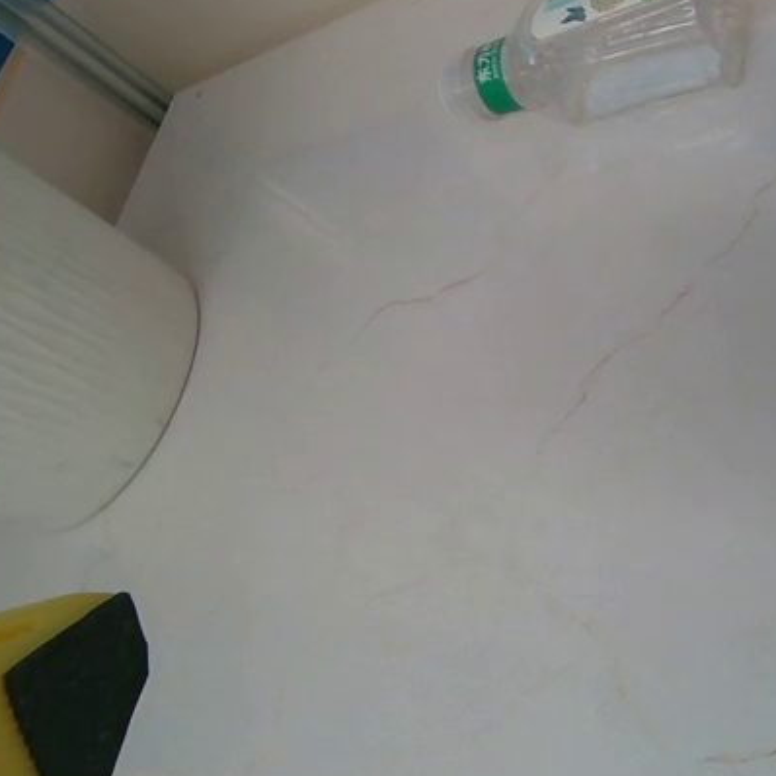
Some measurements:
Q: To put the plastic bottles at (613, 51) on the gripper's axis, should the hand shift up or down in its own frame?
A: up
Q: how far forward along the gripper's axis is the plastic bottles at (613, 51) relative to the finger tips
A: 32.4 centimetres
